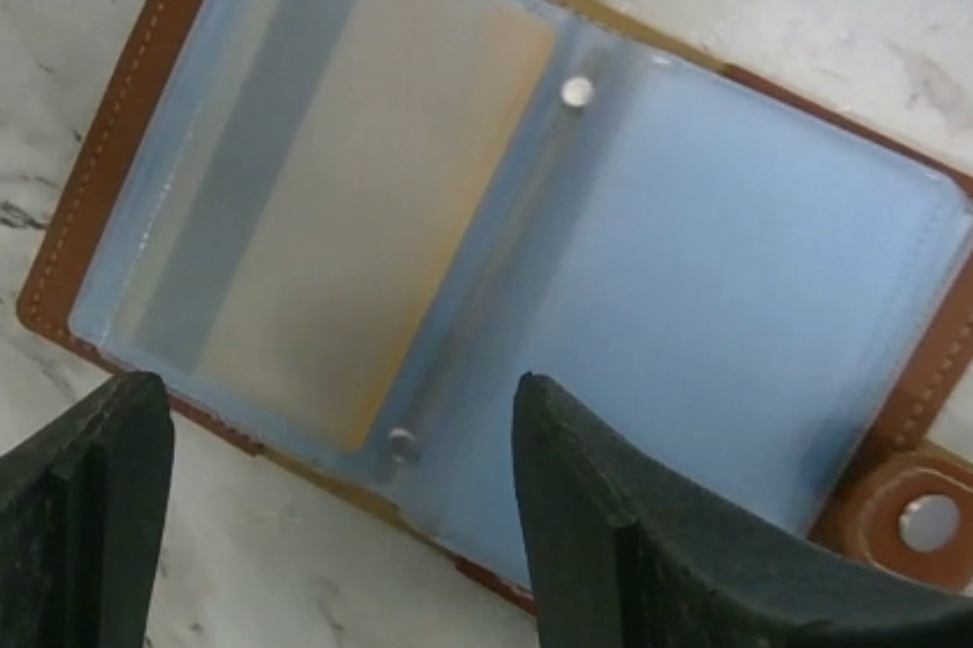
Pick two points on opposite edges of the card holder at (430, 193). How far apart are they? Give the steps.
True size: about 10.1 cm
Opposite edges: (444, 548), (679, 45)
Size in the image = sqrt((679 - 444)^2 + (548 - 45)^2) = 555 px
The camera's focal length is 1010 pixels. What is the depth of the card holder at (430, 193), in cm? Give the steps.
Distance from the camera = focal length * true size / size in the image = 1010 * 10.1 / 555 = 18.4 cm
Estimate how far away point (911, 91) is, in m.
0.17
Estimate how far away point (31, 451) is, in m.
0.11
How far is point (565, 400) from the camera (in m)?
0.13
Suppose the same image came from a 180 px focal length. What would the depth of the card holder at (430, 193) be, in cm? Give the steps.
Distance from the camera = focal length * true size / size in the image = 180 * 10.1 / 555 = 3.3 cm
